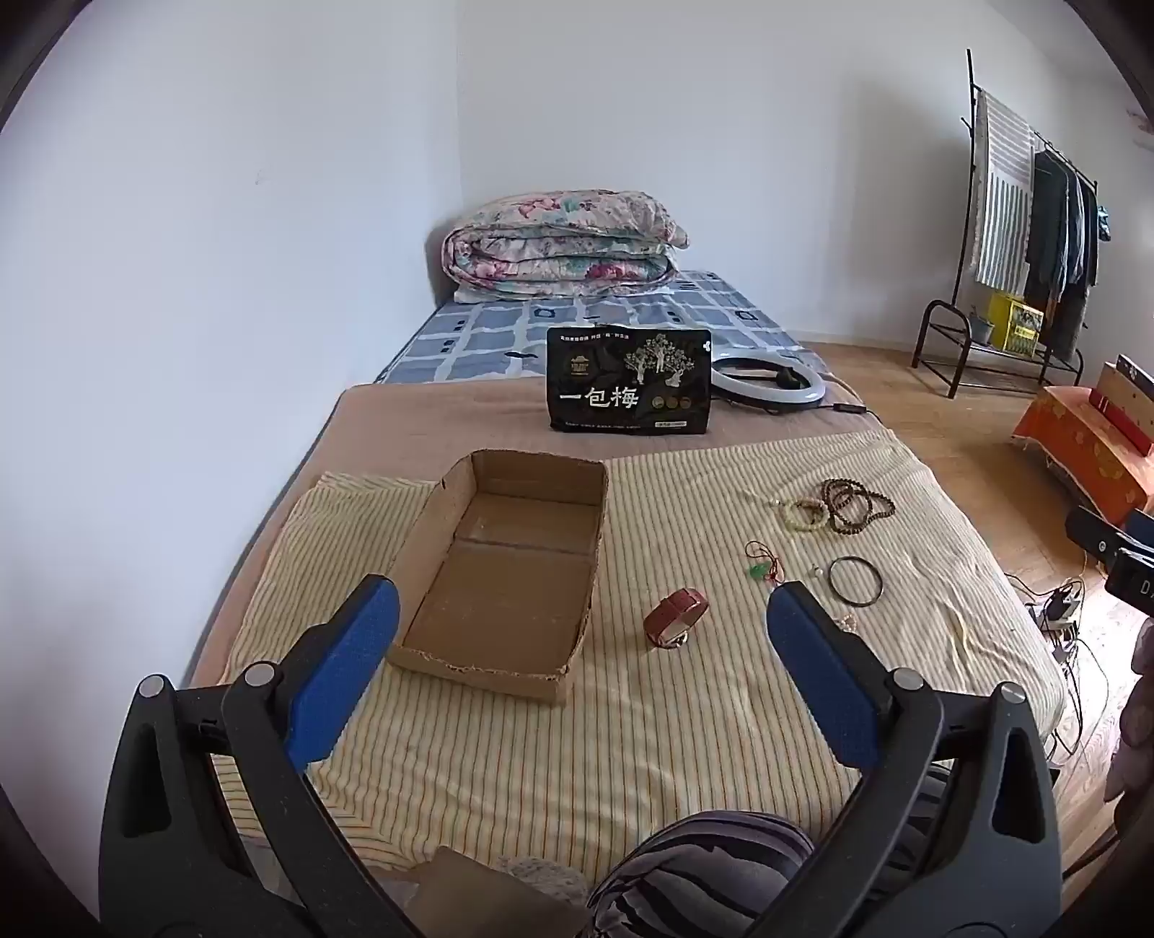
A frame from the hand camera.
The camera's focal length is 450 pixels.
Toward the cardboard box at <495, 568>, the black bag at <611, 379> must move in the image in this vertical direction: down.
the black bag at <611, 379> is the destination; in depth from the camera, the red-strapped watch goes farther
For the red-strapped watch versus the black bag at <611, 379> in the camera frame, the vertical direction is down.
